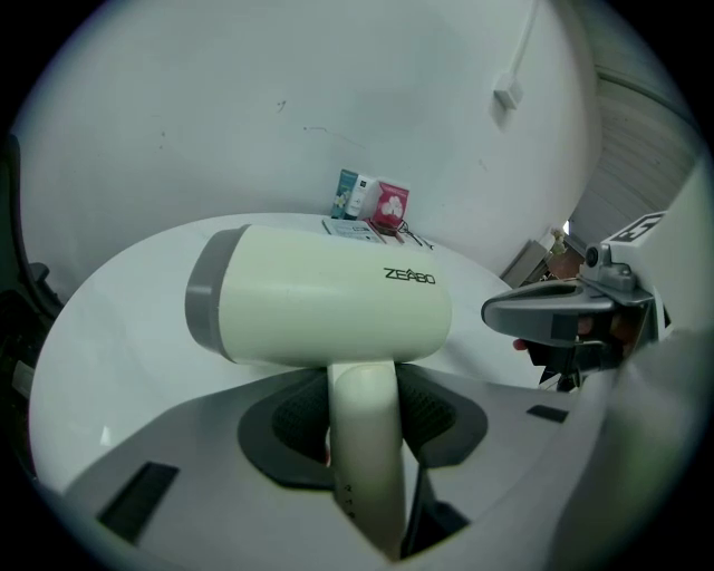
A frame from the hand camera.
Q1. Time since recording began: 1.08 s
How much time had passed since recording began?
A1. 1.08 seconds had passed since recording began.

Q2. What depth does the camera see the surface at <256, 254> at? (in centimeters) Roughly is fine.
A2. 6

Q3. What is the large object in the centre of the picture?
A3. A hair dryer

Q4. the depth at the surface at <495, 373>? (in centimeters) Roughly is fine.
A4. 20

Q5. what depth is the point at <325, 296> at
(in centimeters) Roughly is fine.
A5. 6

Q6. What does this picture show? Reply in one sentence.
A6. A gripper holds a cream and grey hair dryer over a round white table, with a few small packages by the wall and another gripper device at the right.

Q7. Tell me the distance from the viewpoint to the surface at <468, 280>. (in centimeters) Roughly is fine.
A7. 42

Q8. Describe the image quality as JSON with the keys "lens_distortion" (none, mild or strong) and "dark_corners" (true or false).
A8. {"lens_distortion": "strong", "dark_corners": true}

